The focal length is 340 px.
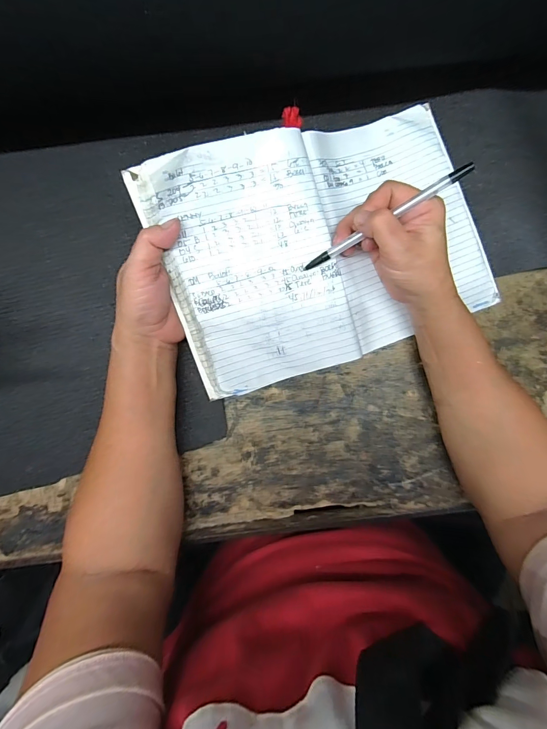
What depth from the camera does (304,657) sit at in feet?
0.761

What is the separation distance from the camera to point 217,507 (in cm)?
33.6

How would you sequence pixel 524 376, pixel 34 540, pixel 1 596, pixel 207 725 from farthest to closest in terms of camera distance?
1. pixel 1 596
2. pixel 34 540
3. pixel 524 376
4. pixel 207 725

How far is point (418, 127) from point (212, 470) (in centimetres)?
37.5

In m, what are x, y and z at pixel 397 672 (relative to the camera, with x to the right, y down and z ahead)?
(0.066, 0.159, 0.191)

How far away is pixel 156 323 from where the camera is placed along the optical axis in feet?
0.885

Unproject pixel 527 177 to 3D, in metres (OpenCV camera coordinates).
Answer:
(0.230, -0.170, 0.279)

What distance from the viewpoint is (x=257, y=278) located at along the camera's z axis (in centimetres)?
27.7

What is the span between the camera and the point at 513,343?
310 mm

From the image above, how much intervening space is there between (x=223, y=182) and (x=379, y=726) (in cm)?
33.1

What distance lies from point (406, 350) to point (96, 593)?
0.310 metres

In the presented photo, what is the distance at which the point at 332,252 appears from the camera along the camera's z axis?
0.868 feet

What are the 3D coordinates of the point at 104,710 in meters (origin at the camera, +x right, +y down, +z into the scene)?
(-0.089, 0.181, 0.202)

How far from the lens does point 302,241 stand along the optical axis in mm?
274

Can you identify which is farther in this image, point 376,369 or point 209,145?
point 376,369

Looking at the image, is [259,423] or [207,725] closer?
[207,725]

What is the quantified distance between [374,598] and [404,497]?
9.5 cm

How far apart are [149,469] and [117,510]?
34 millimetres

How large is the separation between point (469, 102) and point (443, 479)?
0.349 m

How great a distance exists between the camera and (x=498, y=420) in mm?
261

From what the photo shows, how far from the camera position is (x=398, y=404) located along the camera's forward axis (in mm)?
321

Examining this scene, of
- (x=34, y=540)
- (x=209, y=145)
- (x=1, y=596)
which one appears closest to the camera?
(x=209, y=145)

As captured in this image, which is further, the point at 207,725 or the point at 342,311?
the point at 342,311
